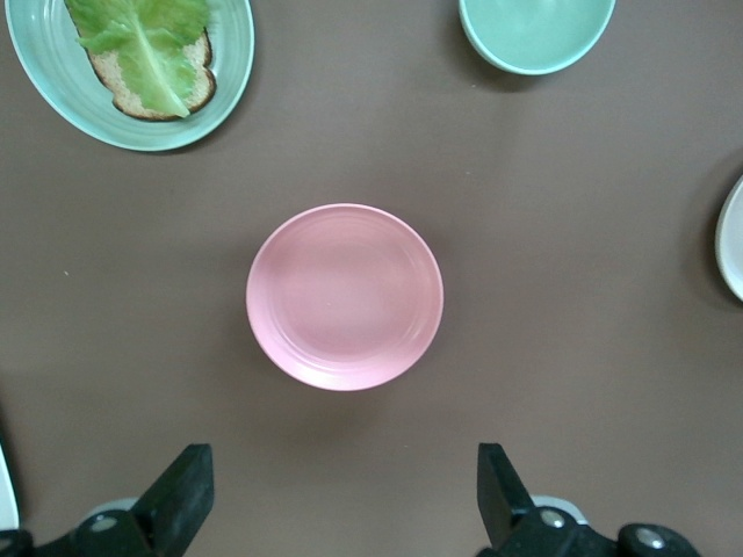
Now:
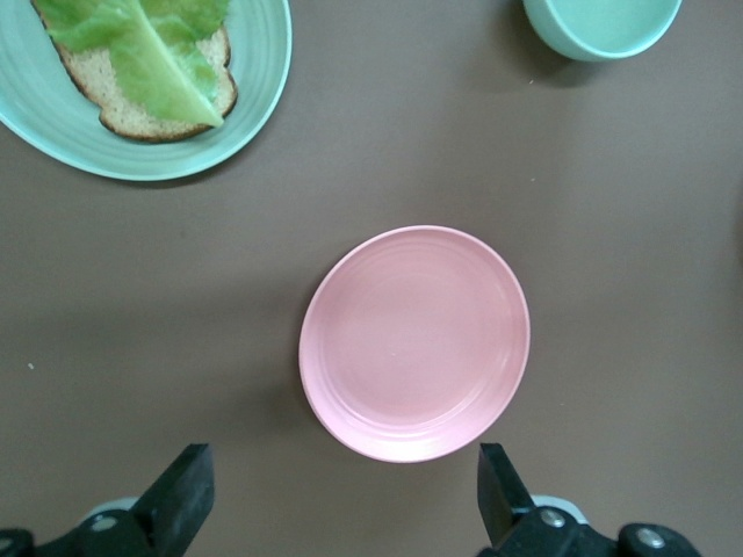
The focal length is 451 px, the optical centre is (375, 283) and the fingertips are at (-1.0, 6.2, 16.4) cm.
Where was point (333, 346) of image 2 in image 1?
[279, 293]
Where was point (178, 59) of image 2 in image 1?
[164, 62]
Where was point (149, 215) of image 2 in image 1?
[147, 175]
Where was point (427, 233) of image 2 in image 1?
[359, 210]
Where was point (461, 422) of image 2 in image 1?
[383, 365]
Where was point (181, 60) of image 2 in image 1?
[167, 63]
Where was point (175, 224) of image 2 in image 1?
[165, 184]
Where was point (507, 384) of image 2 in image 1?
[422, 338]
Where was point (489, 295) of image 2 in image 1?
[410, 265]
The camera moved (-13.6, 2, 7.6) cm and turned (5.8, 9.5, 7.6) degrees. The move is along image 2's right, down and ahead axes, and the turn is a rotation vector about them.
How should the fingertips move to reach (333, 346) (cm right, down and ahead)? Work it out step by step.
Same point in image 1: (279, 293)
Lens distortion: small
Corrected for the turn = (279, 293) rotated by (-5.8, -9.5, -7.6) degrees = (202, 359)
Parallax in x = 202 - 333 = -131 px
Pixels from centre = 202 - 375 = -173 px
Depth = (focal length * move right - pixels from centre * move ahead) / parallax = (451 * (-13.6) - (-173) * 7.6) / (-131) = (-6133.6 - (-1314.8)) / (-131) = -4818.8 / (-131) = 36.8 cm
Right of the camera = (x - centre x) * depth / focal length = (333 - 375) * 36.8 / 451 = -3.4 cm
Down from the camera = (y - centre y) * depth / focal length = (346 - 283) * 36.8 / 451 = 5.1 cm
From the fingertips = (right, down, depth) - fingertips = (-3.4, 5.1, 36.8) - (-1.0, 6.2, 16.4) = (-2.4, -1.1, 20.4) cm
Between the fingers? no
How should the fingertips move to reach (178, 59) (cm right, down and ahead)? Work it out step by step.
Same point in image 1: (164, 62)
Lens distortion: small
Corrected for the turn = (164, 62) rotated by (-5.8, -9.5, -7.6) degrees = (49, 133)
Parallax in x = 49 - 178 = -129 px
Pixels from centre = 49 - 375 = -326 px
Depth = (focal length * move right - pixels from centre * move ahead) / parallax = (451 * (-13.6) - (-326) * 7.6) / (-129) = (-6133.6 - (-2477.6)) / (-129) = -3656 / (-129) = 28.3 cm
Right of the camera: about -12.5 cm
Down from the camera: about -14.2 cm
From the fingertips = (right, down, depth) - fingertips = (-12.5, -14.2, 28.3) - (-1.0, 6.2, 16.4) = (-11.5, -20.4, 11.9) cm
Between the fingers? no
